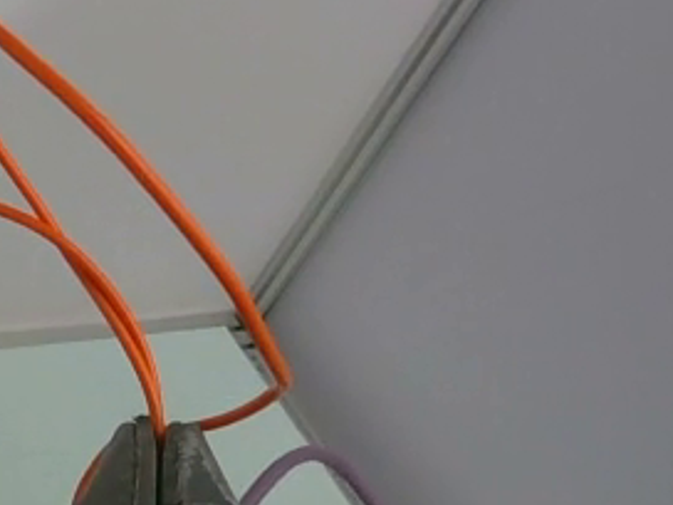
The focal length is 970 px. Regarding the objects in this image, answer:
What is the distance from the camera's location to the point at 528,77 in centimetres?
98.4

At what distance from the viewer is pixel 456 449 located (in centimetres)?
104.3

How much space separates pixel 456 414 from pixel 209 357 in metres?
0.279

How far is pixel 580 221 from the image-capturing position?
3.126 ft

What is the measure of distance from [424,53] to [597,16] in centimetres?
17.5

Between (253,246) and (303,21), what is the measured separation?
30.9 cm

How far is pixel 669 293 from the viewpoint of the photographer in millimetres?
902

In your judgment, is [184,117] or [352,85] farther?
[352,85]

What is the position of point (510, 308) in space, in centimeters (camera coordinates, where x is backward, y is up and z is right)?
(-100.2, -5.7, 16.9)

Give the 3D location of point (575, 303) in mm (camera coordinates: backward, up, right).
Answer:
(-958, -49, 220)

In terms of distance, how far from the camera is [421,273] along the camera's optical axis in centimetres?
107.0

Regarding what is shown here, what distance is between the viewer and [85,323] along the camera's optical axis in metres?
1.027

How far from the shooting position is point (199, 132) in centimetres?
93.0

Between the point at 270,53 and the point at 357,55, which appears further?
the point at 357,55

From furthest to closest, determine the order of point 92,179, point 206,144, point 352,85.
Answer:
point 352,85
point 206,144
point 92,179

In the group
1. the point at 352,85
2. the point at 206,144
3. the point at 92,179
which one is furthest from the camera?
the point at 352,85

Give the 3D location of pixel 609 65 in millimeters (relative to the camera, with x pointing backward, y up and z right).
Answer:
(-932, 166, 240)

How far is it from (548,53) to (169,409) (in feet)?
1.670

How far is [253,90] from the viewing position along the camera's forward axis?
3.067 ft

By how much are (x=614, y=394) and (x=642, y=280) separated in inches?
4.23

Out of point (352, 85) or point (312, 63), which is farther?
point (352, 85)

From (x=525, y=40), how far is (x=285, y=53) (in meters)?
0.234

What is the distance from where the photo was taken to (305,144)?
105.1 centimetres
